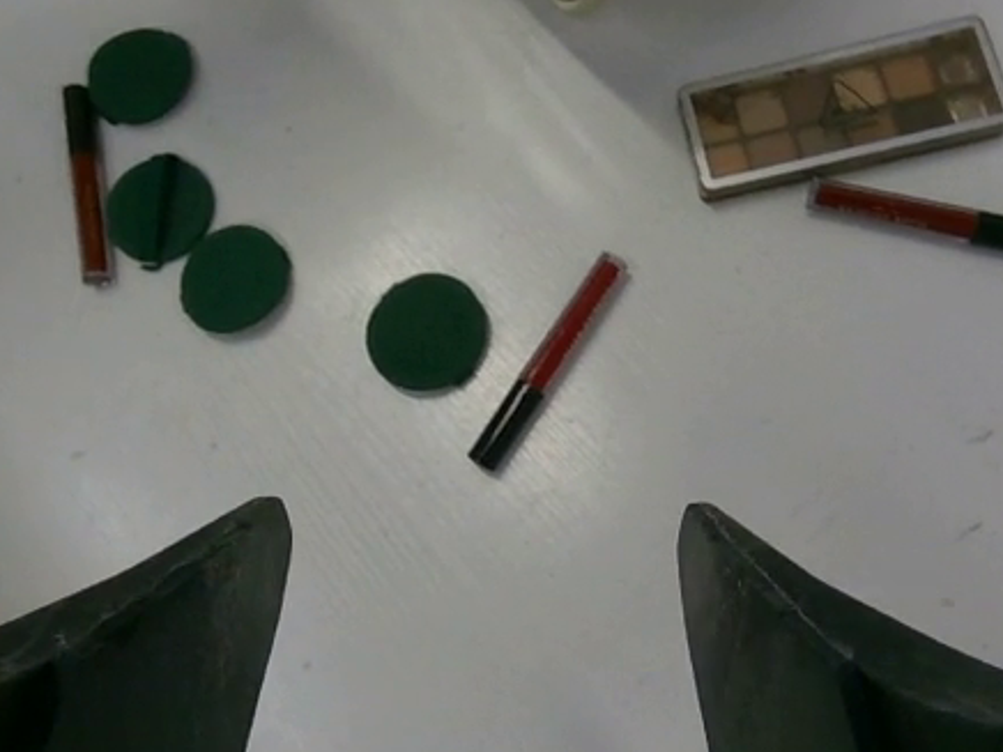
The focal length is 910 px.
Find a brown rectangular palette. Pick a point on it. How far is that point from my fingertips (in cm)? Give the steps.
Where the fingertips would meet: at (479, 523), depth ~ 14.9 cm
Brown rectangular palette: at (921, 90), depth ~ 37.7 cm
Ahead = object depth - fingertip depth = 37.7 - 14.9 = 22.8 cm
Right of the fingertips ~ 17.7 cm
Down from the fingertips ~ -15.2 cm
Total distance = sqrt(ahead**2 + right**2 + down**2) = sqrt(22.8**2 + 17.7**2 + (-15.2)**2) = 32.6 cm
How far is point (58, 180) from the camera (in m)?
0.441
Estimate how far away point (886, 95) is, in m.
0.379
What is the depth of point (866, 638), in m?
0.089
